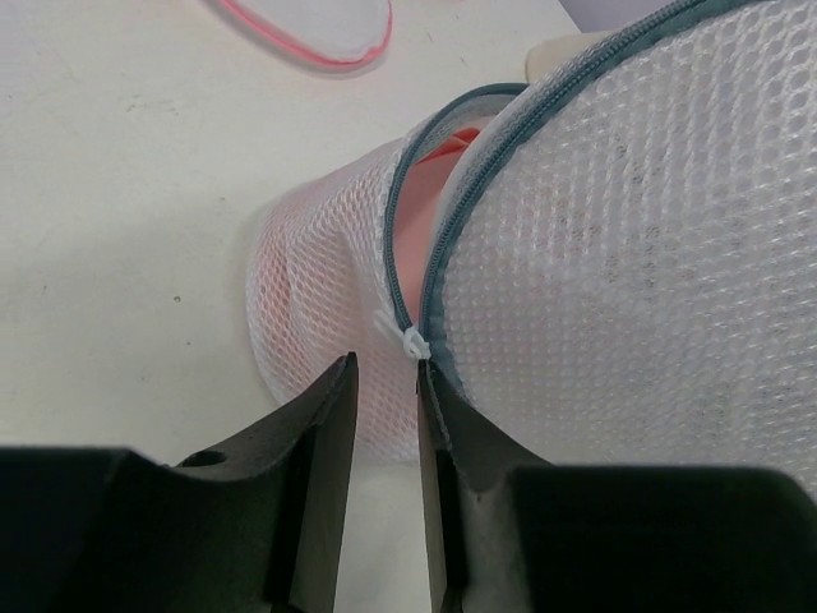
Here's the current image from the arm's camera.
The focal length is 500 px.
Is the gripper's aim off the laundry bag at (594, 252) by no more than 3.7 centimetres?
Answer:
No.
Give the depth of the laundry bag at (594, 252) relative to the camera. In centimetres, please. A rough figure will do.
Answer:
~12 centimetres.
